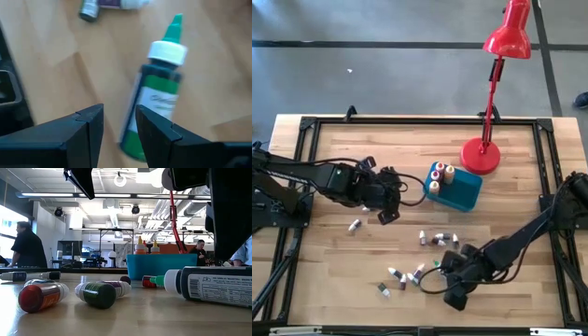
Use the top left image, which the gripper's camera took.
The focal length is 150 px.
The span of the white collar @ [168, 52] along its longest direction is 0.03 metres.
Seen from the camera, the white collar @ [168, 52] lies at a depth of 0.11 metres.
